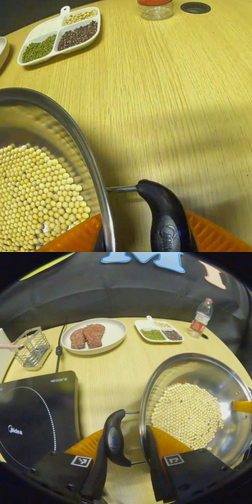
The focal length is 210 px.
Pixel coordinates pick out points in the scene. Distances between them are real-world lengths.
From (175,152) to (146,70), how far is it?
0.399 ft

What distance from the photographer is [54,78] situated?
0.281 metres

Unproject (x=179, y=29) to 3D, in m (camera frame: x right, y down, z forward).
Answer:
(0.078, -0.168, 0.275)

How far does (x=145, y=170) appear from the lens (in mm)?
178

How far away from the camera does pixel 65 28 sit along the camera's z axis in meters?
0.331

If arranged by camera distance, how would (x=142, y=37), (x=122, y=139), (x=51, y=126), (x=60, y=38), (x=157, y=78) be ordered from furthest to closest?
(x=60, y=38) > (x=142, y=37) > (x=157, y=78) > (x=122, y=139) > (x=51, y=126)

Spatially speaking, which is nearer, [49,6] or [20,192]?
[20,192]

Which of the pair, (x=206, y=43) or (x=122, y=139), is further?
(x=206, y=43)

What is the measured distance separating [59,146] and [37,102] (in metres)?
0.053

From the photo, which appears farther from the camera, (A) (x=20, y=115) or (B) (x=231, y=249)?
(A) (x=20, y=115)

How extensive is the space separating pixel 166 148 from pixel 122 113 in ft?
0.212

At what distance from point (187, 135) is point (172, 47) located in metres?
0.149

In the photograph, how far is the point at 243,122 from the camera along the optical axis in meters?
0.176

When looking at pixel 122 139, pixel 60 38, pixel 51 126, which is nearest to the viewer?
pixel 51 126

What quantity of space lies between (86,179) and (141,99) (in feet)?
0.362

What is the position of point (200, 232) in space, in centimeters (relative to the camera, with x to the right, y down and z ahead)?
(4.2, 7.0, 9.9)

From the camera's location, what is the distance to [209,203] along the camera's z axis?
0.486 feet

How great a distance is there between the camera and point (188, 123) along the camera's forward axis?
19.1 cm

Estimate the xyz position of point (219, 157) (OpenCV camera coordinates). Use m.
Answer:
(0.082, 0.031, 0.166)

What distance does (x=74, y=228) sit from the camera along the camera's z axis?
111 millimetres

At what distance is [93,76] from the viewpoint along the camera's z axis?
260 millimetres

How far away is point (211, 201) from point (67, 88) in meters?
0.227

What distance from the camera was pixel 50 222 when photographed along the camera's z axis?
6.52 inches
